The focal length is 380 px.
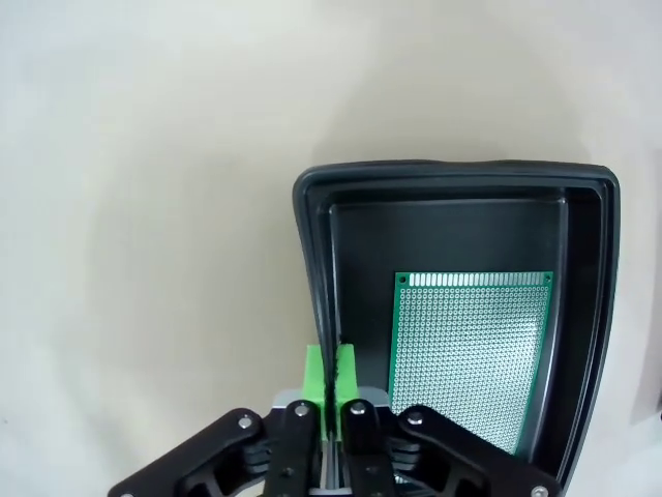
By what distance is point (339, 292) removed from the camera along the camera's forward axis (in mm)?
159

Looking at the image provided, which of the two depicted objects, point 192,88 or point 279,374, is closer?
point 192,88

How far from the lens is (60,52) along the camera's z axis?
137mm

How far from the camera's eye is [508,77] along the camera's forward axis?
0.476 feet

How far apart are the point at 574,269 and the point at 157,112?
207 millimetres

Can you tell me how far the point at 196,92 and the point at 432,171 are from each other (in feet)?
0.345

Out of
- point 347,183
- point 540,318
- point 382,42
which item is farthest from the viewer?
point 540,318

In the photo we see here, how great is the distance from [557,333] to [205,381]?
17.8 centimetres

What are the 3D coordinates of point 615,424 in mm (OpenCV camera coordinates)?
(193, 116, 180)

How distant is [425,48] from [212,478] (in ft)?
0.577

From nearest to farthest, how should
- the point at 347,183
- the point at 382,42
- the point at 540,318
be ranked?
the point at 347,183
the point at 382,42
the point at 540,318

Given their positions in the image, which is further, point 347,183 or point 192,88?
point 192,88

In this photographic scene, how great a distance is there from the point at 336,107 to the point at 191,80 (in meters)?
0.065

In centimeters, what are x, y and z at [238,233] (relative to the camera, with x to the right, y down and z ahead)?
(-4.0, -0.8, 15.5)

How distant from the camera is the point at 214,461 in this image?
8.1 centimetres

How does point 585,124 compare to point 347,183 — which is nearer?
point 347,183

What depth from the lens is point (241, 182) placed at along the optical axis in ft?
0.497

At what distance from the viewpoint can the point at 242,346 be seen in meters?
0.163

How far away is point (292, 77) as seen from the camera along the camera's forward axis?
0.145 m

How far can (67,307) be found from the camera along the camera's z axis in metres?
0.159

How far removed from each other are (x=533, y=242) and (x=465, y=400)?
3.34 inches

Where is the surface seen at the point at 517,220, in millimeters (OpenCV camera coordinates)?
(82, -15, 150)

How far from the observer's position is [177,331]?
16.2 cm
